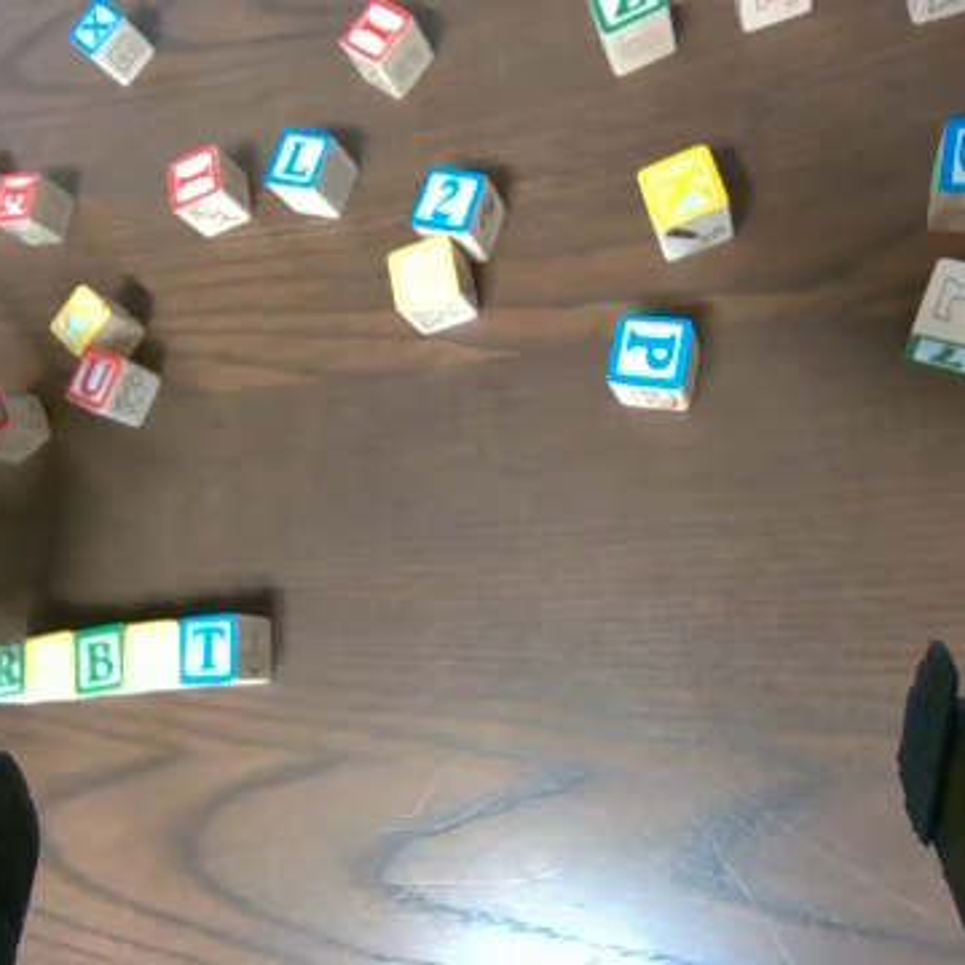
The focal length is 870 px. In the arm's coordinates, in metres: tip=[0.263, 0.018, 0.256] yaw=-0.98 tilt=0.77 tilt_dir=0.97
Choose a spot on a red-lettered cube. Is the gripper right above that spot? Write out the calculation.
Red-lettered cube: at (113, 387)
Spot straight below the gripper: (684, 747)
Gap right in the image ≈ -0.266 m
Gap up in the image ≈ 0.171 m
Image right, in the arm's axes = (cos(yaw), sin(yaw)) = (cos(-0.98), sin(-0.98)) = (0.557, -0.830)
Image up, in the arm's axes = (-sin(yaw), cos(yaw)) = (0.830, 0.557)
Move = gap right × image right + gap up × image up = -0.266 × (0.557, -0.830) + 0.171 × (0.830, 0.557) = (-0.006, 0.316) m
Target = tip + move = (0.263, 0.018) + (-0.006, 0.316) = (0.257, 0.334) m
Distance to move = √((-0.006)² + 0.316²) = 0.316 m
Lined up (within 0.02 m)? 0.316 ≥ 0.02, so no
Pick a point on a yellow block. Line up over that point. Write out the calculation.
Yellow block: at (684, 197)
Spot straight below the gripper: (684, 747)
Gap right in the image ≈ 0.018 m
Gap up in the image ≈ 0.214 m
Image right, in the arm's axes = (cos(yaw), sin(yaw)) = (cos(-0.98), sin(-0.98)) = (0.557, -0.830)
Image up, in the arm's axes = (-sin(yaw), cos(yaw)) = (0.830, 0.557)
Move = gap right × image right + gap up × image up = 0.018 × (0.557, -0.830) + 0.214 × (0.830, 0.557) = (0.188, 0.104) m
Target = tip + move = (0.263, 0.018) + (0.188, 0.104) = (0.451, 0.122) m
Distance to move = √(0.188² + 0.104²) = 0.215 m
Lined up before the move (within 0.02 m)? 0.215 ≥ 0.02, so no
